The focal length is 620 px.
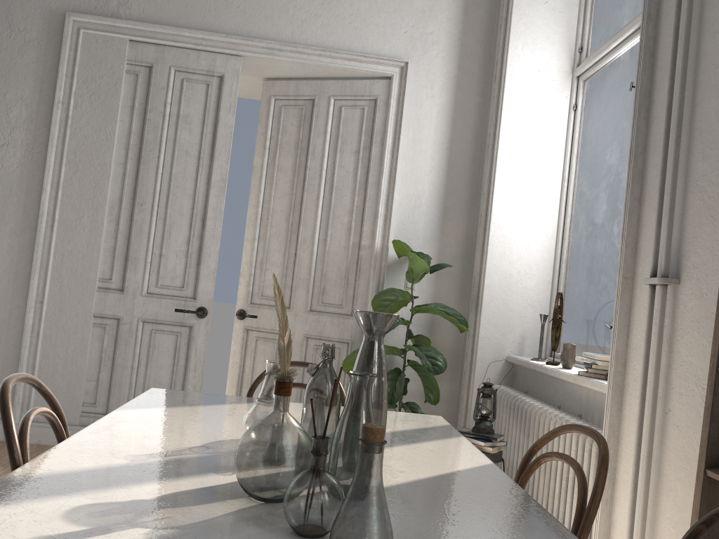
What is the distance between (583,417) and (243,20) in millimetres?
3422

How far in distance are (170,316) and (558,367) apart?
257 cm

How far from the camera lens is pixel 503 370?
13.4 feet

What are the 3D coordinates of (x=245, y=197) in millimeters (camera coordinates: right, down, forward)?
(-8225, -5575, 44882)

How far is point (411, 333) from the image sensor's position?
4.15 m

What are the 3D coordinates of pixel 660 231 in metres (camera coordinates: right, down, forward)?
(0.99, -0.14, 2.04)

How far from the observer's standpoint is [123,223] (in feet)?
14.2

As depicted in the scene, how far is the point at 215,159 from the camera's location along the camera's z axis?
4.37 metres

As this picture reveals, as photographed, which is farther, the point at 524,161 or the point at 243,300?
the point at 243,300

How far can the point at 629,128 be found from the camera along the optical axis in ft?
11.3

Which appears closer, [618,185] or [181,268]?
[618,185]

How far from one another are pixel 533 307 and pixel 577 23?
1.95 meters

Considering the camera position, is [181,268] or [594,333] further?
[181,268]

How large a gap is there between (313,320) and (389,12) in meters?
2.29

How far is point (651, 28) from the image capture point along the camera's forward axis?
89.0 inches

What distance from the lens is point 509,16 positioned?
4.20 metres

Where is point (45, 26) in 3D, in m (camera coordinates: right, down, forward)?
(-2.16, -1.71, 4.28)

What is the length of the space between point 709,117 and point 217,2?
3.54 m

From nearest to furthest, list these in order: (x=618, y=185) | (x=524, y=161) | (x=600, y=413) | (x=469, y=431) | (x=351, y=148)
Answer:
(x=600, y=413) → (x=469, y=431) → (x=618, y=185) → (x=524, y=161) → (x=351, y=148)

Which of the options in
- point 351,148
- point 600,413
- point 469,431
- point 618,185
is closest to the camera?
point 600,413

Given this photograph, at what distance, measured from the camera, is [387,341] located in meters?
4.41

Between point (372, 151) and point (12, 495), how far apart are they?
3.69m

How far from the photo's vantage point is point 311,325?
453 centimetres
